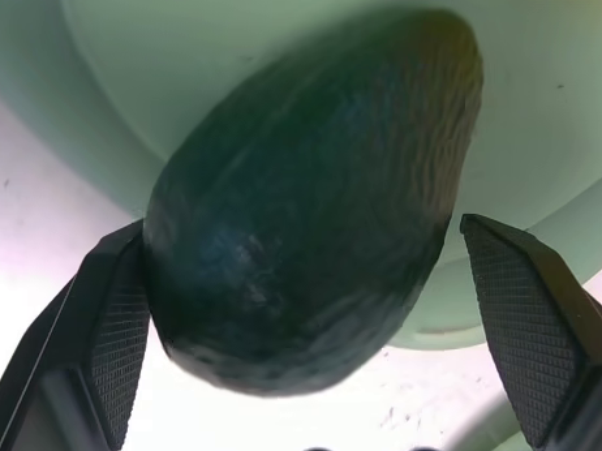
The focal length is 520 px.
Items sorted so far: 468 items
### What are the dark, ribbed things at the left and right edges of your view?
Your gripper's fingers

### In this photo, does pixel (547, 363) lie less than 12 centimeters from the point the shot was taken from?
yes

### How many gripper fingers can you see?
You can see two gripper fingers.

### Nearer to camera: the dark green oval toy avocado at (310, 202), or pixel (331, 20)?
the dark green oval toy avocado at (310, 202)

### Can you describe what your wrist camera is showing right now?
A dark green, smooth, oval object fills the middle of the view, between two dark ribbed gripper fingers. Behind it is a pale green rounded item resting on a light, whitish-pink surface. Part of another green item shows at the bottom right corner.

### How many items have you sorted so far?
468 items

